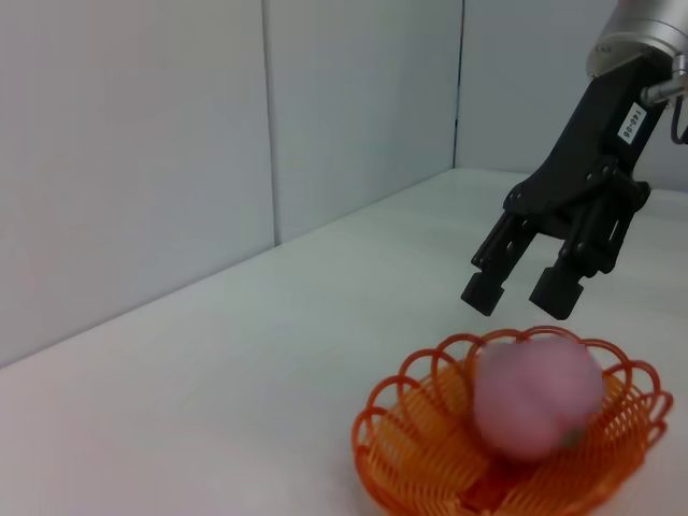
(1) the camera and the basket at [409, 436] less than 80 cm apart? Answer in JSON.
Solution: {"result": true}
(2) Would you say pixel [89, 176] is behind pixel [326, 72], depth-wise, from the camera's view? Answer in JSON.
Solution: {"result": false}
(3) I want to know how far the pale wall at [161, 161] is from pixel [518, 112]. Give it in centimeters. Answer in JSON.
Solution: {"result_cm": 51.8}
